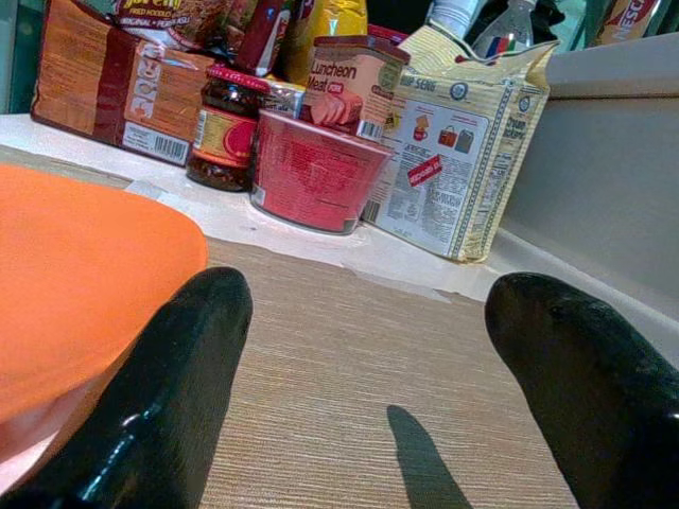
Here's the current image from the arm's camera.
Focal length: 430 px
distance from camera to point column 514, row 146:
16.6 inches
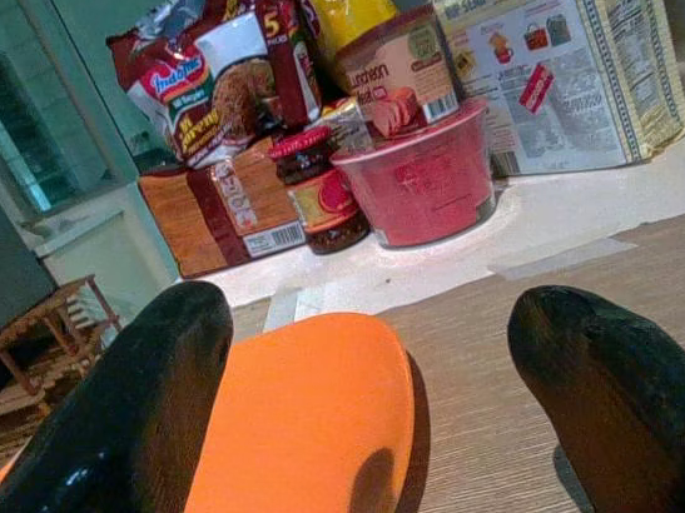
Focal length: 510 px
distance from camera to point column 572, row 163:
16.5 inches
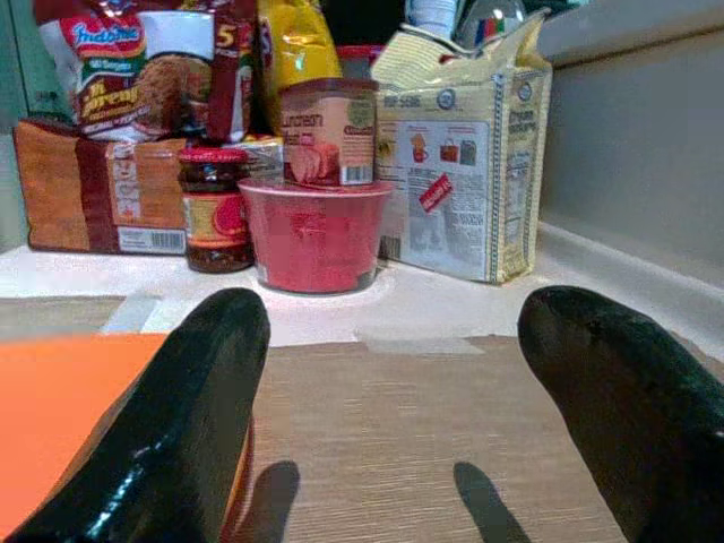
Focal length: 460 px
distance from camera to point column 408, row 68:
16.9 inches
